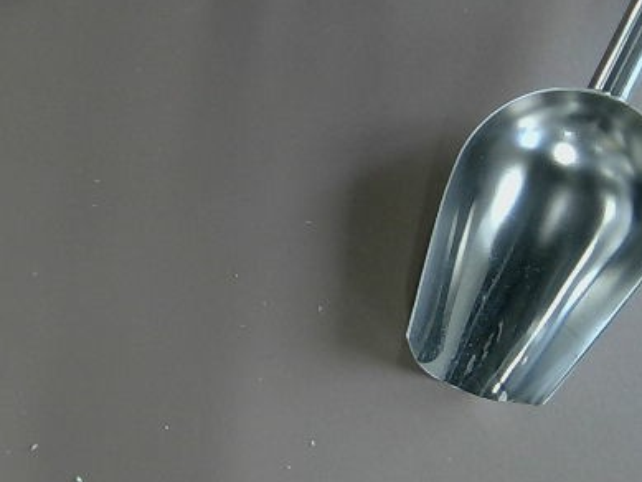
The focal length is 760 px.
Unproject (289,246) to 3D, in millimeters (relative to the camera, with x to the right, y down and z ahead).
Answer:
(-15, 3, 371)

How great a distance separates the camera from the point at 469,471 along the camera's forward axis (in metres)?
0.37

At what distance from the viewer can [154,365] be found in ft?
1.21

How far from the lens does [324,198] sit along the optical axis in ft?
1.22

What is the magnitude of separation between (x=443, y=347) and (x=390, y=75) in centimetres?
13.3

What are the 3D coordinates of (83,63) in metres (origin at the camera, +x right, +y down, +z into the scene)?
(-0.118, -0.088, 0.369)

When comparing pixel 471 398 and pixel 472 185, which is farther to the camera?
pixel 471 398

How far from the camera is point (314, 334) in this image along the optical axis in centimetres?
37.0

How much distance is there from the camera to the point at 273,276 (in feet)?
1.21

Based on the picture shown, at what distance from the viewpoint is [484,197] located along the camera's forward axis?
34.9 centimetres

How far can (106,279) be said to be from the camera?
1.206 feet

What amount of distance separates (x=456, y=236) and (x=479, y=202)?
0.74 inches

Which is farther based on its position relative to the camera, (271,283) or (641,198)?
(271,283)

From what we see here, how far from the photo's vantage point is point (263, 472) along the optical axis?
0.37m

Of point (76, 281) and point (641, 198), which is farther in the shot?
point (76, 281)

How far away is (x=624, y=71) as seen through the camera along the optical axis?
0.33 metres

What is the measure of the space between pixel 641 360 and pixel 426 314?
10.8cm

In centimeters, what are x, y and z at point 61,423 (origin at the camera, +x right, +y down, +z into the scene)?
(-12.5, 8.8, 36.6)

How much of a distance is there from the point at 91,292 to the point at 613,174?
0.811 feet
